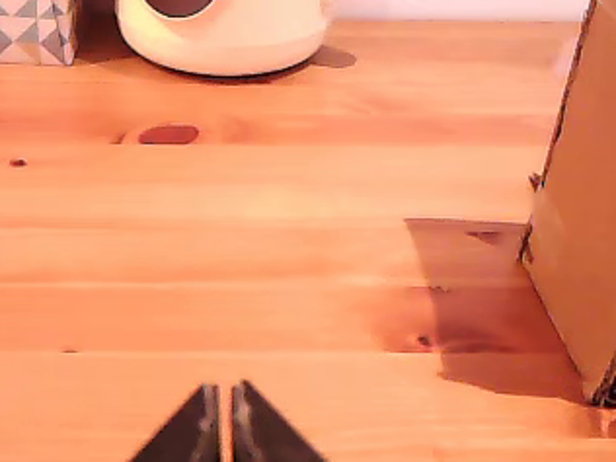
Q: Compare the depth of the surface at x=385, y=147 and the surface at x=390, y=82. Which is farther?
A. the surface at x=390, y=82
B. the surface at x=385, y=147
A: A
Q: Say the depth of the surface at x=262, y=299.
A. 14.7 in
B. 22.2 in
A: A
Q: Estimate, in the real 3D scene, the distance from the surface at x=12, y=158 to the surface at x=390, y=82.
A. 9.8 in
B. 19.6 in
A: A
